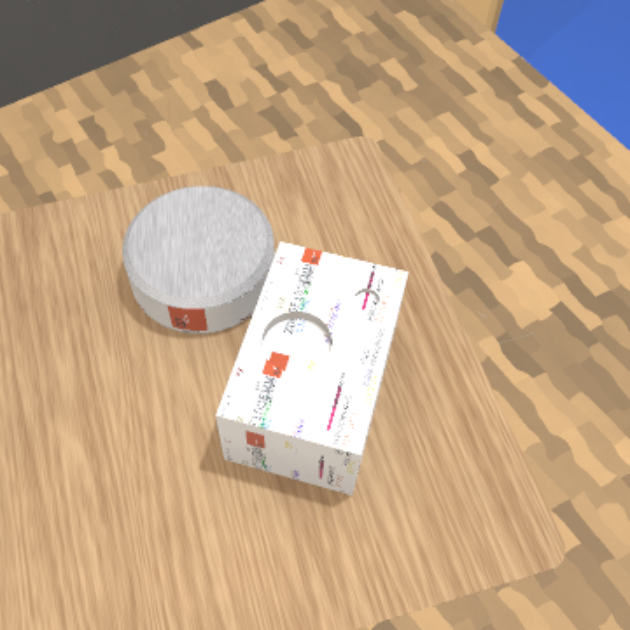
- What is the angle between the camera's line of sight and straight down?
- 31°
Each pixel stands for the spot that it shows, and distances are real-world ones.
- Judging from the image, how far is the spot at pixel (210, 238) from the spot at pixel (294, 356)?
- 9.5 centimetres
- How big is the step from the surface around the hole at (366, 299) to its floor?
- 0.3 centimetres
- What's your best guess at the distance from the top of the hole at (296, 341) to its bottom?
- 0.7 centimetres
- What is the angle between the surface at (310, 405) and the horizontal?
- 0°
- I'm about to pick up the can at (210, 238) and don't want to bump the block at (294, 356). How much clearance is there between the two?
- 0.7 centimetres
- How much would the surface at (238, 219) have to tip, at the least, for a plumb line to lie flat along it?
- 90°
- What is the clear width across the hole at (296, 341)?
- 3.4 centimetres
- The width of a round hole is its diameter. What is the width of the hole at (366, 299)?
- 1.3 centimetres
